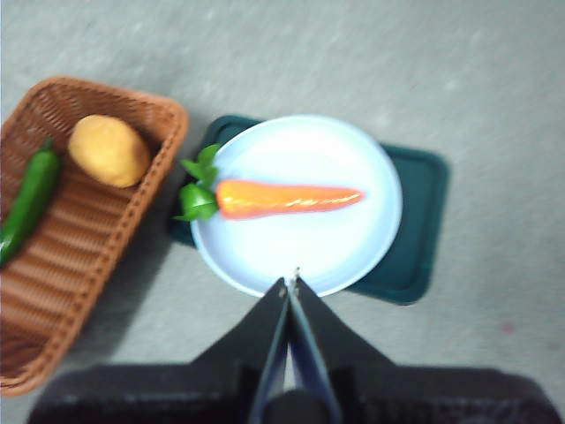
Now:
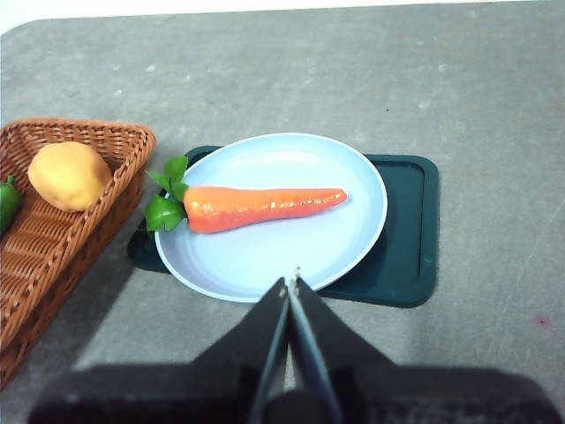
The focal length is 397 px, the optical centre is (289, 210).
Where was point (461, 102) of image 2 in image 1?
[487, 87]
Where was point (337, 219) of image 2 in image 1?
[352, 215]
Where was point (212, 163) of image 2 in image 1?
[240, 146]
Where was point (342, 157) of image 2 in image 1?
[363, 153]
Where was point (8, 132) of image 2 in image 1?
[41, 91]
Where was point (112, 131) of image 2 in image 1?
[145, 104]
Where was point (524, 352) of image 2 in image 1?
[488, 352]
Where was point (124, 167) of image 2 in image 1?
[162, 154]
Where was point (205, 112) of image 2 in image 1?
[229, 67]
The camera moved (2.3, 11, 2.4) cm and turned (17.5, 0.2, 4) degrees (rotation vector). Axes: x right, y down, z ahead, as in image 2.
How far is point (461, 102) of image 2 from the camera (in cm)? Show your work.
In image 1: (487, 87)
Lens distortion: small
With the camera's turn undone = (487, 87) rotated by (-17.5, -0.2, -4) degrees = (471, 199)
Parallax in y = 199 - 102 = 97 px
Pixels from centre = 199 - 210 = -11 px
Depth = (focal length * move down - pixels from centre * move ahead) / parallax = (397 * 11 - (-11) * 2.4) / 97 = (4367 - (-26.4)) / 97 = 4393.4 / 97 = 45.3 cm
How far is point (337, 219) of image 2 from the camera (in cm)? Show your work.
In image 1: (352, 215)
Lens distortion: small
With the camera's turn undone = (352, 215) rotated by (-17.5, -0.2, -4) degrees = (358, 336)
Parallax in y = 336 - 219 = 117 px
Pixels from centre = 336 - 210 = 126 px
Depth = (focal length * move down - pixels from centre * move ahead) / parallax = (397 * 11 - 126 * 2.4) / 117 = (4367 - 302.4) / 117 = 4064.6 / 117 = 34.7 cm
